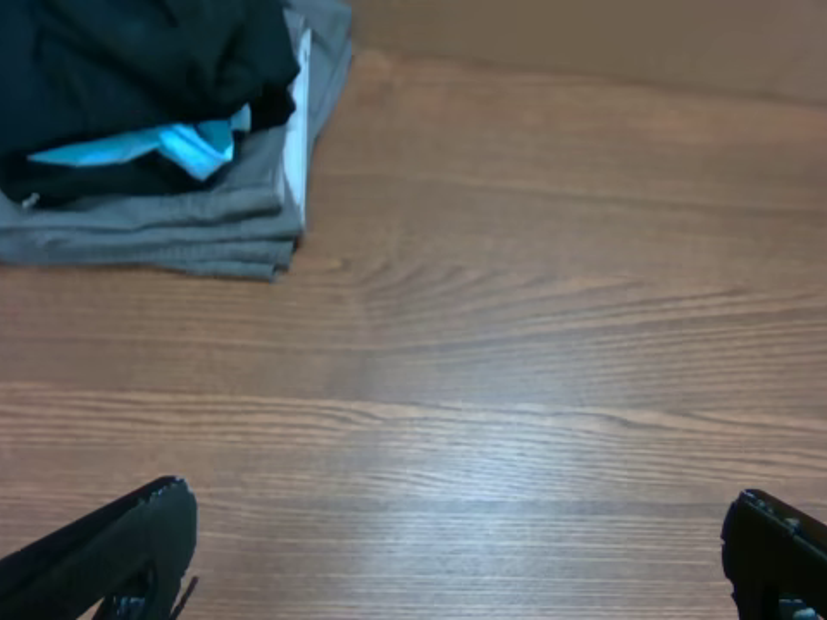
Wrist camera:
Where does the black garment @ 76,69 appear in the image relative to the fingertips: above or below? The black garment @ 76,69 appears above the fingertips in the image.
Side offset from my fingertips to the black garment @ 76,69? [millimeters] My estimate is 234 mm to the left.
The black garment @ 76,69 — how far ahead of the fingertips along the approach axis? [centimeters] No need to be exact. That'd be 29 cm.
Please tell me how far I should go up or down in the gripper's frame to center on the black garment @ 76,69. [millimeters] It's 56 mm up.
